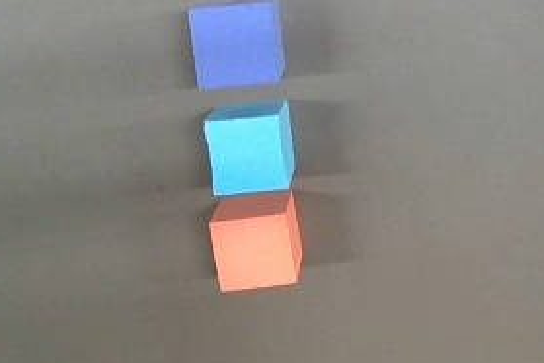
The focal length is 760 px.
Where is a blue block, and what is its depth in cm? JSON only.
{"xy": [236, 36], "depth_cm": 55.5}
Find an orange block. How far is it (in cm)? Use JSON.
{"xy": [254, 229], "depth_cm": 59.5}
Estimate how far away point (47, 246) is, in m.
0.660
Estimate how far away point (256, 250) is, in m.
0.599
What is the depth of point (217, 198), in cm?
65.3
